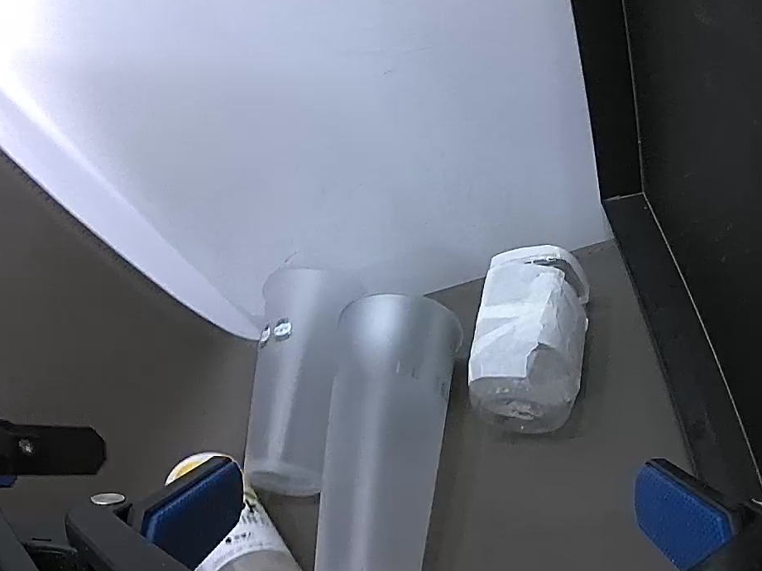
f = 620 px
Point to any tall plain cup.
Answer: (383, 455)
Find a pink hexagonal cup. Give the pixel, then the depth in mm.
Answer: Not in frame
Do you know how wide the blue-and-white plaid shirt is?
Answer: Not in the image
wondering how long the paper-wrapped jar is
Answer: 113 mm
